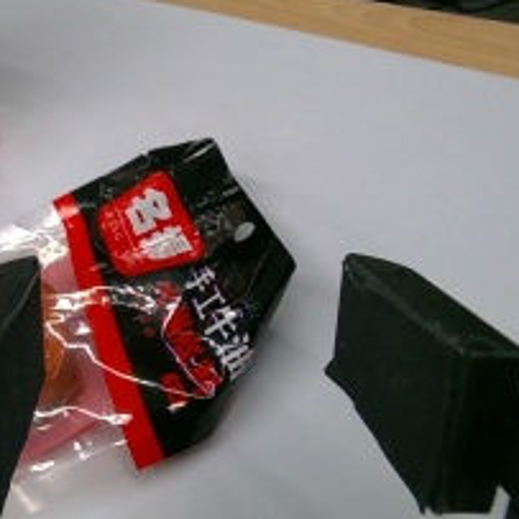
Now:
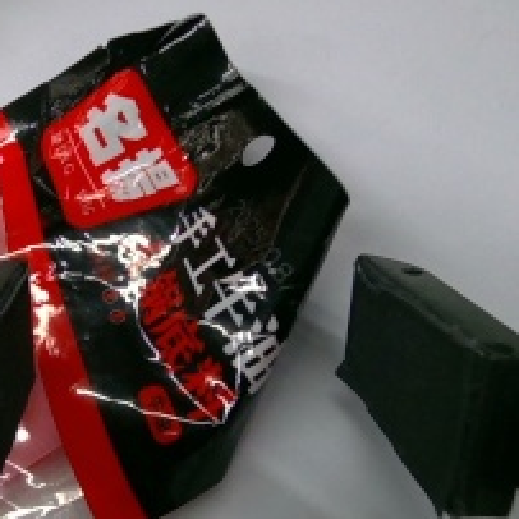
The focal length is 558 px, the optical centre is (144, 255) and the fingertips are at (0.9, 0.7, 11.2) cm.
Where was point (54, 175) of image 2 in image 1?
[107, 239]
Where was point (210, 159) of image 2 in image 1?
[214, 236]
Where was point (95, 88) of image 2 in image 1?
[138, 182]
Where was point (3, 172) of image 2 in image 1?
[71, 236]
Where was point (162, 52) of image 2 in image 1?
[185, 162]
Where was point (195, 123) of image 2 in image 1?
[205, 211]
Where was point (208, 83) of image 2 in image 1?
[215, 184]
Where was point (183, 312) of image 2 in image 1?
[191, 330]
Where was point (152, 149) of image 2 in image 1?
[174, 226]
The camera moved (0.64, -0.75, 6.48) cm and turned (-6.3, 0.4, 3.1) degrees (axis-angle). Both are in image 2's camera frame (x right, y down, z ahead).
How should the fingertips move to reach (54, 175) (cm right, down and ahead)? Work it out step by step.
Same point in image 1: (107, 239)
Lens distortion: small
With the camera's turn undone = (107, 239) rotated by (6.3, -0.4, -3.1) degrees = (100, 179)
Parallax in x = 100 - 54 = 46 px
Pixels from centre = 100 - 144 = -44 px
Depth = (focal length × move right - pixels from centre × move ahead) / parallax = (558 × 0.64 - (-44) × 6.48) / 46 = (357.12 - (-285.12)) / 46 = 642.24 / 46 = 14.0 cm
Right of the camera = (x - centre x) × depth / focal length = (54 - 144) × 14.0 / 558 = -2.3 cm
Down from the camera = (y - centre y) × depth / focal length = (175 - 255) × 14.0 / 558 = -2.0 cm
From the fingertips = (right, down, depth) - fingertips = (-2.3, -2.0, 14.0) - (0.9, 0.7, 11.2) = (-3.2, -2.7, 2.8) cm
Would the fingertips close on that exact spot? no
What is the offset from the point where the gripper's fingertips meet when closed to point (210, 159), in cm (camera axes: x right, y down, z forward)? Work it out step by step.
Same point in image 1: (214, 236)
Lens distortion: small, but the shift is too small to rely on once the turn is undone
Depth ≈ 12.5 cm
Right of the camera = (x - centre x) × depth / focal length = (210 - 144) × 12.5 / 558 = 1.5 cm
Down from the camera = (y - centre y) × depth / focal length = (159 - 255) × 12.5 / 558 = -2.2 cm
From the fingertips = (right, down, depth) - fingertips = (1.5, -2.2, 12.5) - (0.9, 0.7, 11.2) = (0.6, -2.9, 1.3) cm
Would the fingertips close on that exact spot? no
